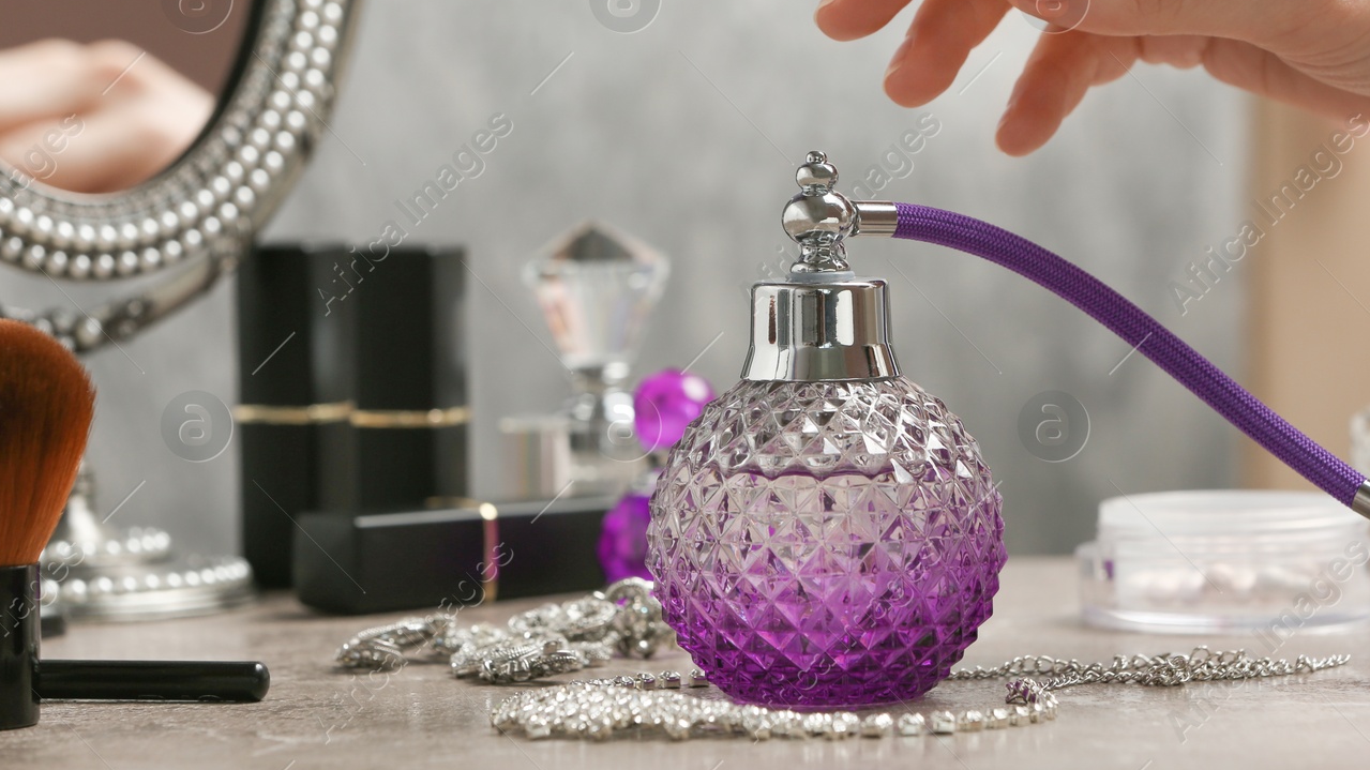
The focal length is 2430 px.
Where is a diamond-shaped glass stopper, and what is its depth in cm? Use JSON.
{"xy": [597, 298], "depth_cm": 68.1}
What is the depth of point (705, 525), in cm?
44.9
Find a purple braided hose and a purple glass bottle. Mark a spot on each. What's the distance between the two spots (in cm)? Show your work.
Purple braided hose: pixel (1137, 337), depth ≈ 49.3 cm
Purple glass bottle: pixel (823, 498), depth ≈ 44.1 cm
Offset across the image ≈ 6.9 cm
Depth offset = 49.3 - 44.1 = 5.2 cm
Total distance = sqrt(offset across the image^2 + depth offset^2) = sqrt(6.9^2 + 5.2^2) = 8.6 cm
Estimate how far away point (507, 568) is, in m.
0.60
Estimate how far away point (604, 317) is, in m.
0.68
